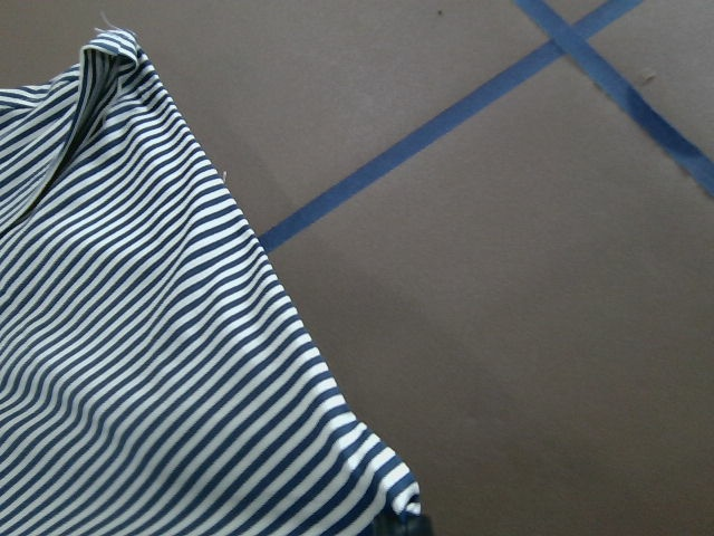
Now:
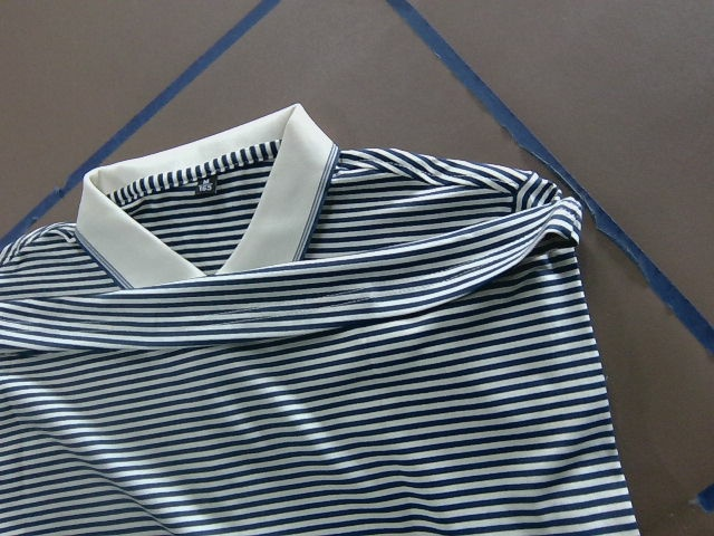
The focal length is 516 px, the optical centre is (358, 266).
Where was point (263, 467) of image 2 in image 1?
out of view
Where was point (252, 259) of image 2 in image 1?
out of view
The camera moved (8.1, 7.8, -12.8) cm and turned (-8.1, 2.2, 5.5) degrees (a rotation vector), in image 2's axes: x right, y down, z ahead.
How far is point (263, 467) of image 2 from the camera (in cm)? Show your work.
Same point in image 1: out of view, so can't triangulate
Depth by eye ≈ 31.3 cm
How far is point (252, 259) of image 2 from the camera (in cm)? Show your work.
Same point in image 1: out of view, so can't triangulate
Depth by eye ≈ 32.6 cm
